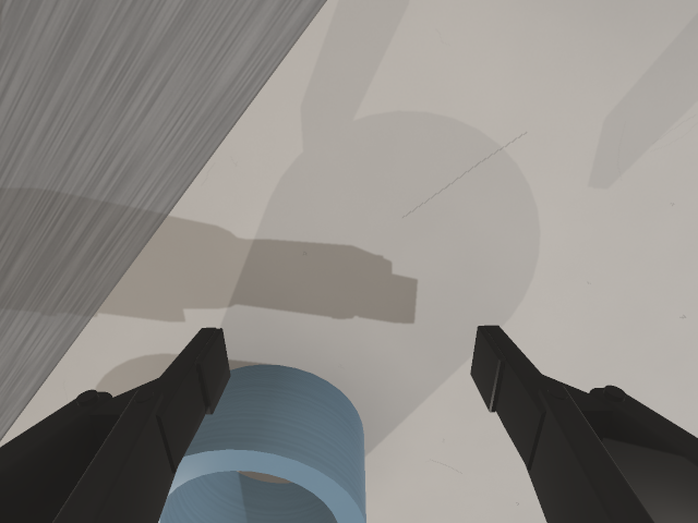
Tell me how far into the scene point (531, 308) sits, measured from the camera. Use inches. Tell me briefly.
Depth: 6.1 inches.

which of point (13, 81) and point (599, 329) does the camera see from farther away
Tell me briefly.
That would be point (599, 329).

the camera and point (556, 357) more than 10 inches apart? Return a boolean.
False

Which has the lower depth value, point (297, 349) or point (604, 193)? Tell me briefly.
Point (604, 193), I think.

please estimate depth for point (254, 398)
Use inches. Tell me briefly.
The camera is 5.8 inches from point (254, 398).

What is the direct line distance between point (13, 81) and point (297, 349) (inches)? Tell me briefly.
approx 6.0 inches

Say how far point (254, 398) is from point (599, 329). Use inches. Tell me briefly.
Best guess: 6.3 inches.

